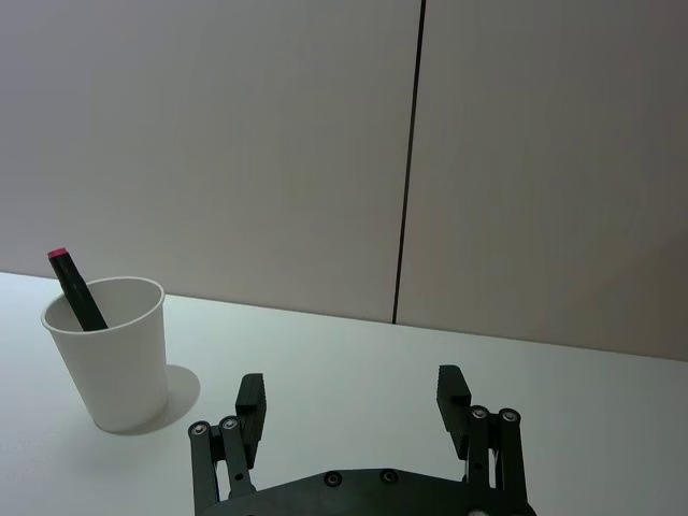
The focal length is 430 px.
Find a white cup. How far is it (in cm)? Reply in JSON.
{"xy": [115, 364], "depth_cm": 32.4}
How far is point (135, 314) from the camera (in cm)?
38.3
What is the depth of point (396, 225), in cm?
47.5
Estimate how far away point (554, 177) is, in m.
0.419
